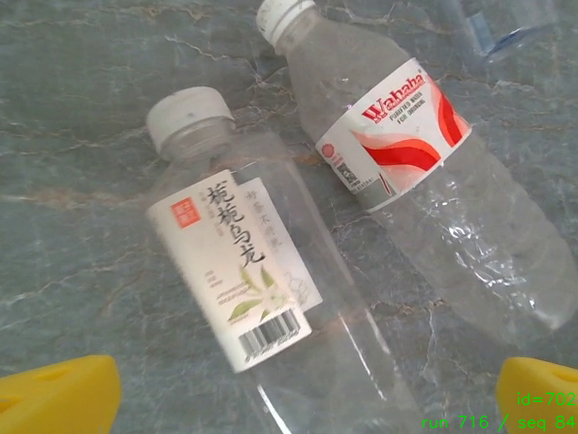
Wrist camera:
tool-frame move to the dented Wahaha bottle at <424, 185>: right: 5.5cm / up: 1.4cm / forward: 10.6cm
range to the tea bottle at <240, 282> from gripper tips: 7.5cm
